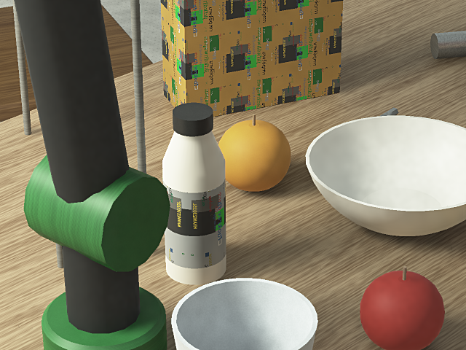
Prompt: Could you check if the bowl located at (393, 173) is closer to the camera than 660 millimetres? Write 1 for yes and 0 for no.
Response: 0

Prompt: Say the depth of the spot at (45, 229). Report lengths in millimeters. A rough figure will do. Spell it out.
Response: Nine hundred thirteen millimetres

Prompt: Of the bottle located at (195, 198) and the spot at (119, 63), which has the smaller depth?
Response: The bottle located at (195, 198)

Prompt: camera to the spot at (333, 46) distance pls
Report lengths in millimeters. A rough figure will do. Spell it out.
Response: One thousand three hundred eighteen millimetres

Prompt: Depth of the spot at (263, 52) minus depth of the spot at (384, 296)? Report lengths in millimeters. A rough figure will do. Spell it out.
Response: Three hundred forty millimetres

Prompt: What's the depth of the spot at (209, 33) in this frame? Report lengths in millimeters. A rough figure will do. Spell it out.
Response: One thousand two hundred fifty-nine millimetres

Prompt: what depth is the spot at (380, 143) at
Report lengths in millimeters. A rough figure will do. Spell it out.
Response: One thousand one hundred ninety-two millimetres

